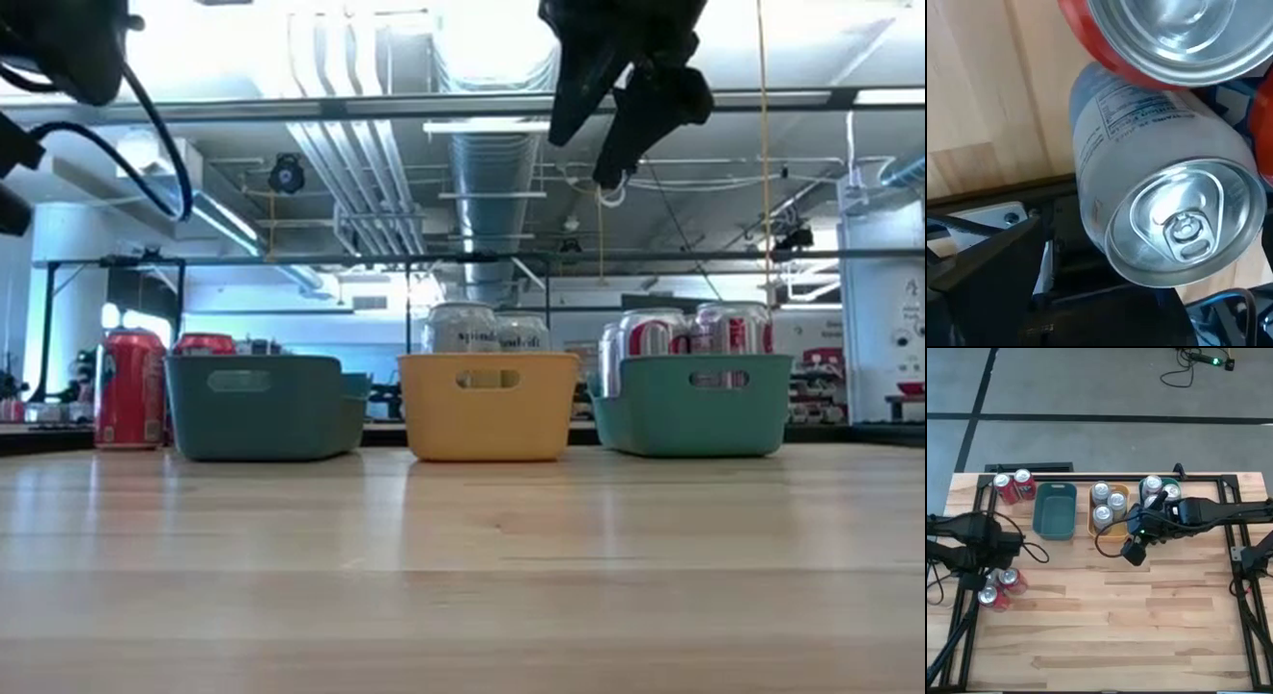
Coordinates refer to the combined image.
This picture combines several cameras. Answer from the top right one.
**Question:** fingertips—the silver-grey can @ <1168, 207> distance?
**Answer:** The gap is 19 millimetres.

